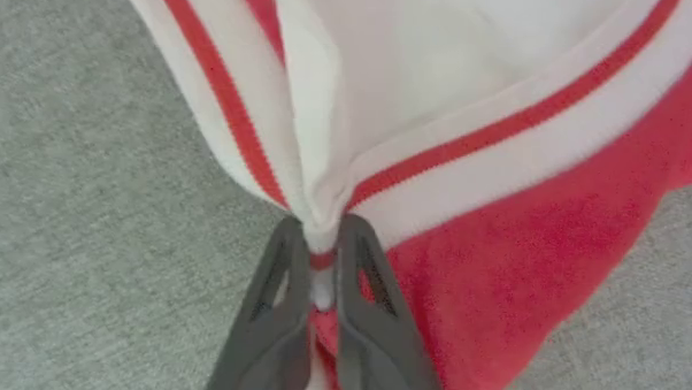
1. What's the distance to the spot at pixel (181, 207) from the camera position?
112 mm
2. Compute the depth of the spot at pixel (274, 21) in camera coordinates.
98 mm
3. How much is the distance from the spot at pixel (181, 207) to the spot at pixel (486, 348)?
67 mm
4. Compute the depth of the spot at pixel (58, 313) in camera coordinates.
115 mm
